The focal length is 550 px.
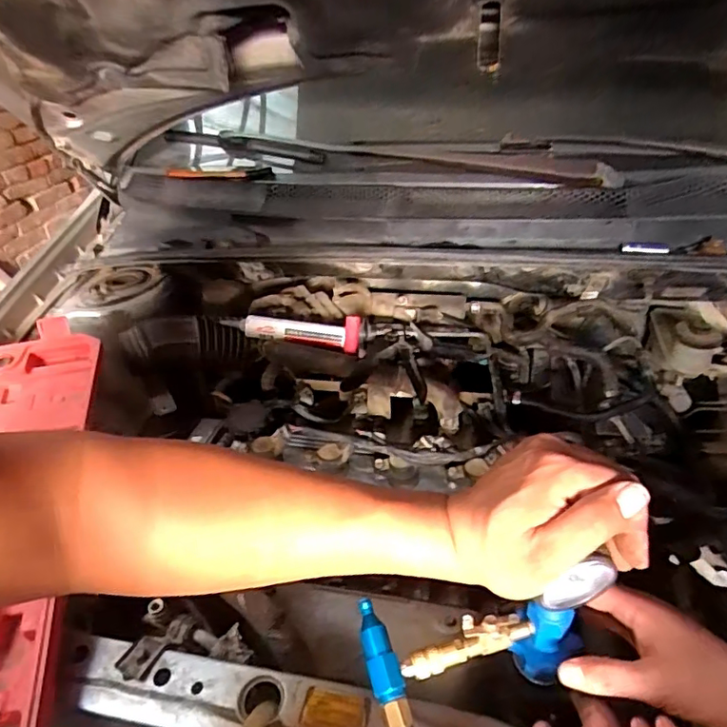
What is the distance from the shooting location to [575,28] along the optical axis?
544 millimetres

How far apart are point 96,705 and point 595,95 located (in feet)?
2.999

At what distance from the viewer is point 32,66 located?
646mm

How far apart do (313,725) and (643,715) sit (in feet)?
0.769

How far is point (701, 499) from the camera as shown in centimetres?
72.6

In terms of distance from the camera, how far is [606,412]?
27.76 inches

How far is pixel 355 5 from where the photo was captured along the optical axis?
1.719 feet

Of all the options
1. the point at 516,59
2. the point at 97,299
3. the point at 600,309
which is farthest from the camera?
the point at 97,299

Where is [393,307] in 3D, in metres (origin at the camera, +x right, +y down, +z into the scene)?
(0.046, -0.085, 0.839)

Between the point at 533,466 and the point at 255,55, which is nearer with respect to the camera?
the point at 533,466

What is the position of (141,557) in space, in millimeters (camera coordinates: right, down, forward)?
(-130, 113, 319)

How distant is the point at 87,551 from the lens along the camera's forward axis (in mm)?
306

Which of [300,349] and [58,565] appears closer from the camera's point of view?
[58,565]

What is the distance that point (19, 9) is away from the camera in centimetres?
56.4

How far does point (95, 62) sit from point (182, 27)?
0.461 feet

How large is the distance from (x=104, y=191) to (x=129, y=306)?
0.822ft

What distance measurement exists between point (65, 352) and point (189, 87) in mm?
370

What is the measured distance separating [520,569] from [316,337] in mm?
498

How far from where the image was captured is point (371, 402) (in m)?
0.728

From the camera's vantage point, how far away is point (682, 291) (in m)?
0.729

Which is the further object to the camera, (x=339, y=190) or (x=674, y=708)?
(x=339, y=190)

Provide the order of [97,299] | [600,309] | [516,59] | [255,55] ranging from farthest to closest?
1. [97,299]
2. [600,309]
3. [255,55]
4. [516,59]

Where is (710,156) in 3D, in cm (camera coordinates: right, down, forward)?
(44.0, -26.2, 69.4)
